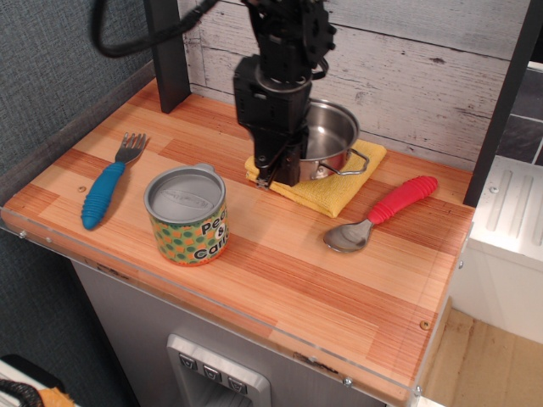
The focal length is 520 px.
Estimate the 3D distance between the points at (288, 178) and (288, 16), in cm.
16.2
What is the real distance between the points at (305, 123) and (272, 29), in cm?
9.7
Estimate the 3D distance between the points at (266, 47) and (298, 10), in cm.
4.3
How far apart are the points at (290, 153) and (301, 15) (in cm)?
11.6
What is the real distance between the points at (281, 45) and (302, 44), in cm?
1.5
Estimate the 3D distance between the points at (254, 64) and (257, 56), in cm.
1.0
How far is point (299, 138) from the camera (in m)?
0.419
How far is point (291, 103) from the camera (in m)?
0.369
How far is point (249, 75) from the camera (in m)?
0.368
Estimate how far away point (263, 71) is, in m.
0.362
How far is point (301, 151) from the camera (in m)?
0.433
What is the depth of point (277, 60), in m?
0.347
